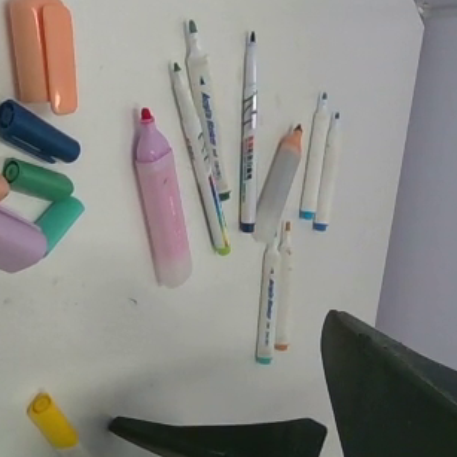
After img = np.fliplr(img), which side of the pink highlighter at <154, 152> is the green cap at <29, 179> on, left or right? -> right
Which way, rightward or leftward in the camera's view, must the green cap at <29, 179> be slid to knock into the pink highlighter at <154, 152>? -> rightward
Which way should the gripper drift, left or right, to bump into the yellow cap at <45, 413>? -> left
